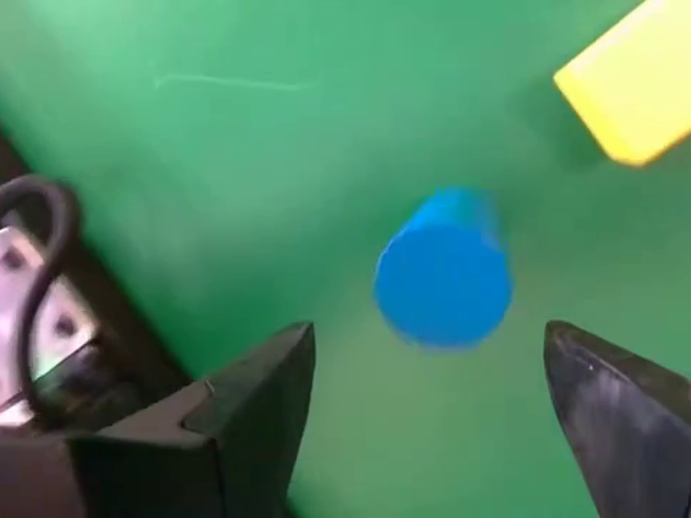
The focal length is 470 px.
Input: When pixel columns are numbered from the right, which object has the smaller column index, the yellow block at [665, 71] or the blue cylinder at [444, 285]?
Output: The yellow block.
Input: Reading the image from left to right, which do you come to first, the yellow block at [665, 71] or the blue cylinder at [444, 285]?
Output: The blue cylinder.
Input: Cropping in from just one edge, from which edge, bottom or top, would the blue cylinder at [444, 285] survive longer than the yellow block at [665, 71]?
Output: Top.
